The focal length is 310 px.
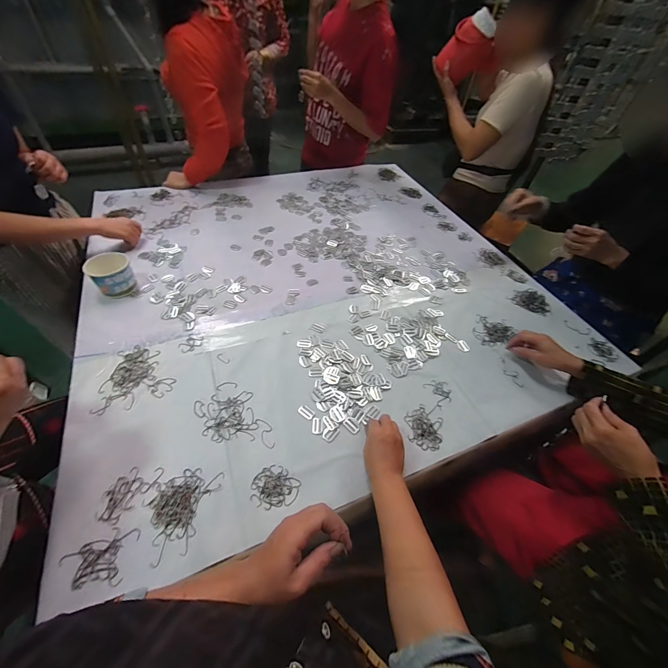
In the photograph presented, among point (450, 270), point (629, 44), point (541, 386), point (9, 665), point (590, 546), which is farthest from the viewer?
point (629, 44)

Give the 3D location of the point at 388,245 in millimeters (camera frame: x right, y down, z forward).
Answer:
(183, -298, 1036)

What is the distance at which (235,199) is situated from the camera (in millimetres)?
1143

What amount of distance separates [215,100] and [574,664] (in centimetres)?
160.2

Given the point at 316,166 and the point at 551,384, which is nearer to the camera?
the point at 551,384

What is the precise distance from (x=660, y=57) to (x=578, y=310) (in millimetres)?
1093

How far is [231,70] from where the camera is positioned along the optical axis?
3.531 ft

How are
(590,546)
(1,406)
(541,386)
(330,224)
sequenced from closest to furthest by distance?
(1,406)
(590,546)
(541,386)
(330,224)

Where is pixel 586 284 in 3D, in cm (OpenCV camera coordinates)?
(79.8, -15.7, 97.5)

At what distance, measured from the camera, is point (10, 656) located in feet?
0.607

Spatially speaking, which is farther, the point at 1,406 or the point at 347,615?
the point at 347,615

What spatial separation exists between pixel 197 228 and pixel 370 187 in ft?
2.386

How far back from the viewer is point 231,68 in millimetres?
1074

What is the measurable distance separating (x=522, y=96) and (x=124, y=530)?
5.273 feet

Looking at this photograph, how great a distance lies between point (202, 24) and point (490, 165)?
3.775 feet

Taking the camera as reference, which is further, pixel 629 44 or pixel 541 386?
pixel 629 44

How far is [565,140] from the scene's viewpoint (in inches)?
60.69

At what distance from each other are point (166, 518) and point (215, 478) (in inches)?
3.34

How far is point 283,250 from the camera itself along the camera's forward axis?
97.3cm

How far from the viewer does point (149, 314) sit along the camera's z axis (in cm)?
75.5

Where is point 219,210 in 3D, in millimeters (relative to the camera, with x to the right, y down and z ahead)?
(-410, -441, 1101)

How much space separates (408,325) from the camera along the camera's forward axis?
786mm

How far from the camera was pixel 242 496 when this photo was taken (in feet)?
1.664
